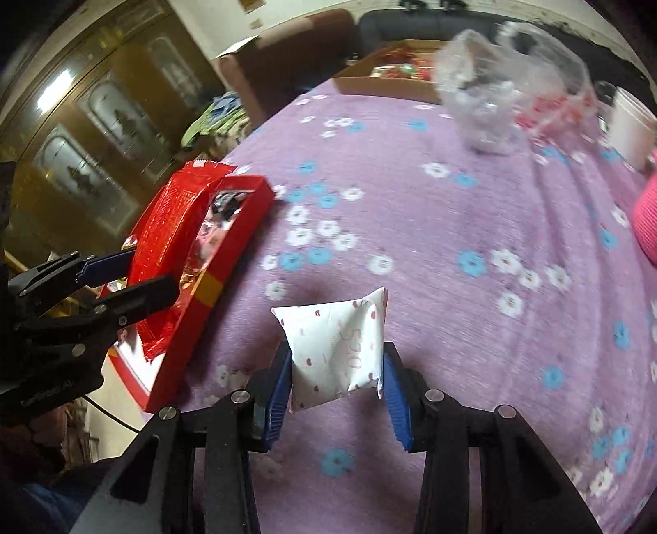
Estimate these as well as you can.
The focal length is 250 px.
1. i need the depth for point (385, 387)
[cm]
10
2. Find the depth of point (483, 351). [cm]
14
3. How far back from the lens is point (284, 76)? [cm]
102
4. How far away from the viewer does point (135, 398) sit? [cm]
17
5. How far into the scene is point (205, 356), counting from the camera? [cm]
21
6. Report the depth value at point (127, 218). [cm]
206
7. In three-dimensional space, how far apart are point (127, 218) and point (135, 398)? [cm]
297
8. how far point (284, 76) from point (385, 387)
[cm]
152
